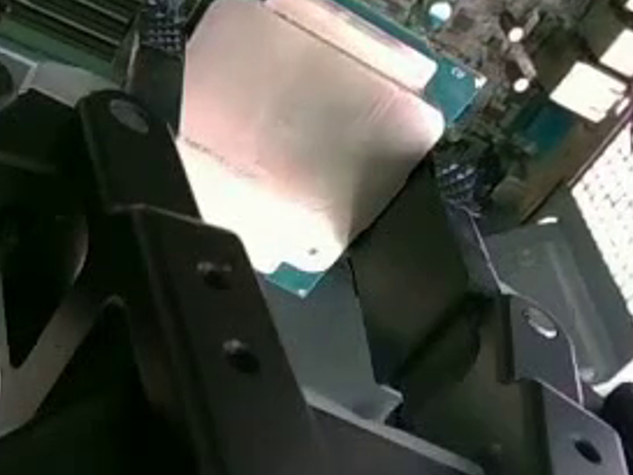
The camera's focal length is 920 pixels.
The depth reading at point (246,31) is 5.4in.
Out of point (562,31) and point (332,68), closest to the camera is point (332,68).
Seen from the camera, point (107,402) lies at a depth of 3.0in.
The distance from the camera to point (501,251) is 13.6in.
